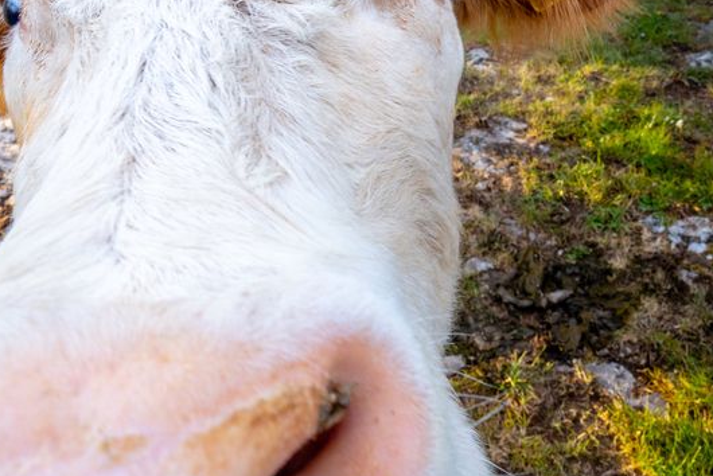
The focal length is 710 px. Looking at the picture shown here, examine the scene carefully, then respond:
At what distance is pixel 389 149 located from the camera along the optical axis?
1.41 metres

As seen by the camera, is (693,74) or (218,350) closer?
(218,350)

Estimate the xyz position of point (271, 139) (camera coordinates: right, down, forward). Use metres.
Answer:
(-0.14, -0.17, 1.18)

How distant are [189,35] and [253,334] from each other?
628mm

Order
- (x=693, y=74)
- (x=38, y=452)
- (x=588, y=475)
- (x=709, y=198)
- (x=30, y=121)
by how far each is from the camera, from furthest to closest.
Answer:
(x=693, y=74) > (x=709, y=198) > (x=588, y=475) > (x=30, y=121) > (x=38, y=452)

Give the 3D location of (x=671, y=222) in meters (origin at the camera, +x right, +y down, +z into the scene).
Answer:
(1.70, -0.10, 3.76)

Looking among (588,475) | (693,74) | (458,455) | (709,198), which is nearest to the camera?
(458,455)

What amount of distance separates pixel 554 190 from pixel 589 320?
3.25ft

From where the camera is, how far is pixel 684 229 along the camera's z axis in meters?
3.71

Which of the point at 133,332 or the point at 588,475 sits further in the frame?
the point at 588,475

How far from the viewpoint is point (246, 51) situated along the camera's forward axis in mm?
1230

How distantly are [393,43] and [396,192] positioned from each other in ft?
1.08

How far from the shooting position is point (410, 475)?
90 centimetres

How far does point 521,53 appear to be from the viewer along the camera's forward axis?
9.77 feet

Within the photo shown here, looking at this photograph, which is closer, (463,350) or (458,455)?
(458,455)

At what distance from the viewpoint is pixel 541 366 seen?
311 cm

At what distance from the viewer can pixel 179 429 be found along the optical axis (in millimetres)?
759

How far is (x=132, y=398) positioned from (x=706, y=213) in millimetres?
3716

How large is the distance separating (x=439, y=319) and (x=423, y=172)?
0.48 meters

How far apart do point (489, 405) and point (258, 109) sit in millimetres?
2144

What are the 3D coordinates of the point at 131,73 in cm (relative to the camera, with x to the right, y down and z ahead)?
(-38, -29, 120)

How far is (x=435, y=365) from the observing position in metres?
1.26

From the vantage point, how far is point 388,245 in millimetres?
1407
